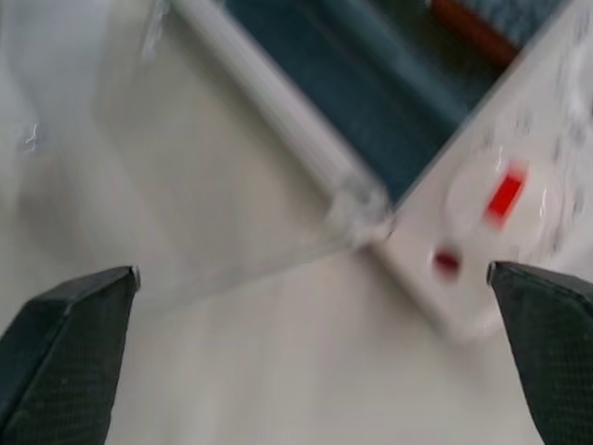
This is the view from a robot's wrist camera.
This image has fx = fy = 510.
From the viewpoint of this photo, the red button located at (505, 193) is 21 cm away.
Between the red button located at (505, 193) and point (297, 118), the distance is 11 cm.
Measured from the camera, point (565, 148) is 19 cm away.
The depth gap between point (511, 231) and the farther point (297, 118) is 5 cm.
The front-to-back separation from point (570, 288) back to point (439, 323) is 16 cm.
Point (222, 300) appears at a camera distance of 22 cm.
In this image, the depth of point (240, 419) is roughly 18 cm.
